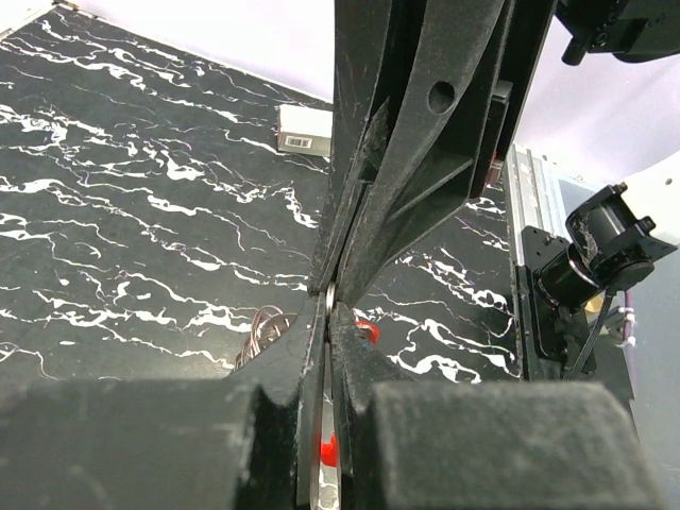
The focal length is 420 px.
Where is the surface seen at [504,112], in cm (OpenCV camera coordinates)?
(6.4, -5.4, 15.4)

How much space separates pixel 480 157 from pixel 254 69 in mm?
587

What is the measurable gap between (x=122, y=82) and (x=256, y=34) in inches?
8.32

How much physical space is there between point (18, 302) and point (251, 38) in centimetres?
49.0

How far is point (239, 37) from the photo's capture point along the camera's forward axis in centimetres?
63.3

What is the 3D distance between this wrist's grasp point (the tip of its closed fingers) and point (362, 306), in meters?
0.283

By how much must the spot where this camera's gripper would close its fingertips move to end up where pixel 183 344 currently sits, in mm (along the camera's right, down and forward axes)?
(-126, 56, 207)

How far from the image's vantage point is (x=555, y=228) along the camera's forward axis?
0.591 meters

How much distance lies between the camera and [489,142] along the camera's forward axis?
163mm

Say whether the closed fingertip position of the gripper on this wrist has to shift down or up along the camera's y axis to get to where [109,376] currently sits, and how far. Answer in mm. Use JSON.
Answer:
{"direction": "down", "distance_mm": 75}

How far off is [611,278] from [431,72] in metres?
0.390

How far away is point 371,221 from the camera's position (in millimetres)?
139

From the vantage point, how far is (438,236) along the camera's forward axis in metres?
0.520

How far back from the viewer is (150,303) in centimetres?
37.1

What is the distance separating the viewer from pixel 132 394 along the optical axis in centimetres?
3.3

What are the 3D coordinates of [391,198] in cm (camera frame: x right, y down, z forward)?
(1.9, -2.0, 13.7)

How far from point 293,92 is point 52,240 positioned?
1.281 ft

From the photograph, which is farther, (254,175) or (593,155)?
(593,155)

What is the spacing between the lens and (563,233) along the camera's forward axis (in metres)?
0.588

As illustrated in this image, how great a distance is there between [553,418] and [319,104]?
64.6cm

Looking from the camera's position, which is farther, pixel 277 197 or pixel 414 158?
pixel 277 197

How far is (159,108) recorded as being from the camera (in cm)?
52.5

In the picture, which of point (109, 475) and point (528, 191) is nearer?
point (109, 475)

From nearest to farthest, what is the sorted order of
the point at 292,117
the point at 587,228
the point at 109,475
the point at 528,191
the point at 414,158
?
the point at 109,475 → the point at 414,158 → the point at 587,228 → the point at 292,117 → the point at 528,191

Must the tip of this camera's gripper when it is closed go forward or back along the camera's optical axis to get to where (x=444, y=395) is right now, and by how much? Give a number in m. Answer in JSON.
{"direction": "back", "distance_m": 0.116}

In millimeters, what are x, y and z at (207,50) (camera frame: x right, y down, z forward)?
(-198, -329, 656)

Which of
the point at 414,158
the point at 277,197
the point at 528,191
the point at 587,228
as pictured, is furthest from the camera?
the point at 528,191
